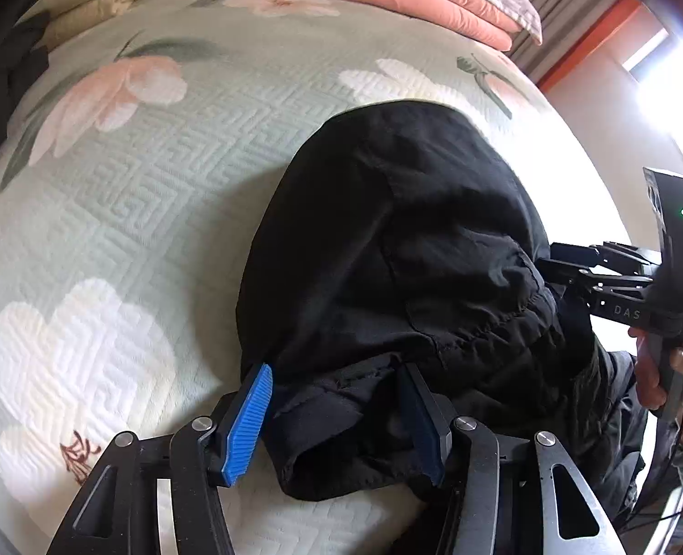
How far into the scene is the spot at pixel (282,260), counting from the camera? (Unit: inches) ~4.6 in
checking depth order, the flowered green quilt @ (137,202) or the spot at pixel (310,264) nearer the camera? the spot at pixel (310,264)
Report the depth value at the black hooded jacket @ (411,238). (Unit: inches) ~4.6 in
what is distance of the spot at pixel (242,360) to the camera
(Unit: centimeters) ~11.8 cm
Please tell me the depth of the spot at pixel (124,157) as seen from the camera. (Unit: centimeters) ~14.1 cm
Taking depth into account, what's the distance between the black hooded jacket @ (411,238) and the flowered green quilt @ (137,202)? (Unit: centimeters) ~15.7 cm
